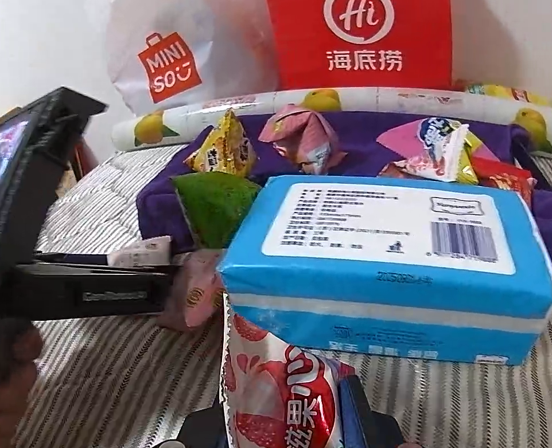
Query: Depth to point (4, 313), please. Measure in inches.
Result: 4.2 inches
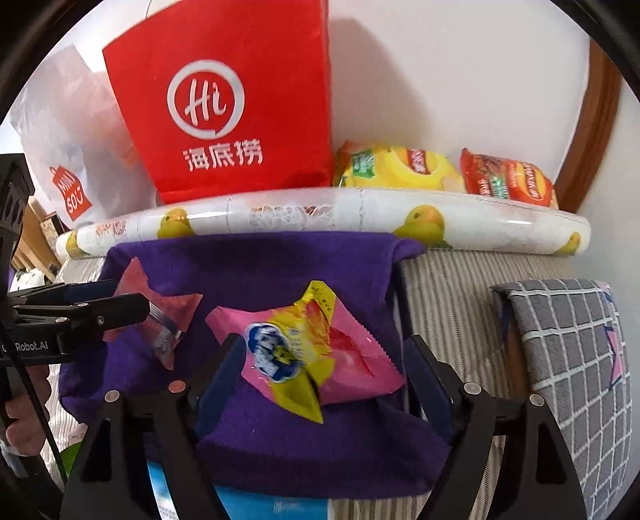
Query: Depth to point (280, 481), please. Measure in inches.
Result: 4.8 inches
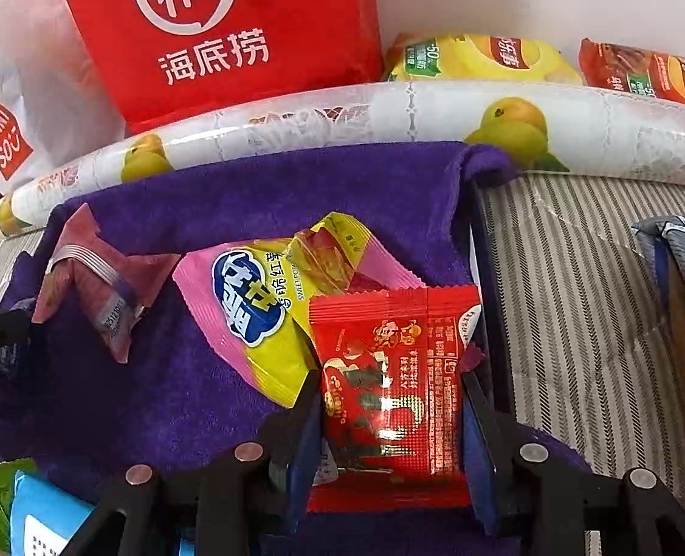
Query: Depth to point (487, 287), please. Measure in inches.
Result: 5.8 inches
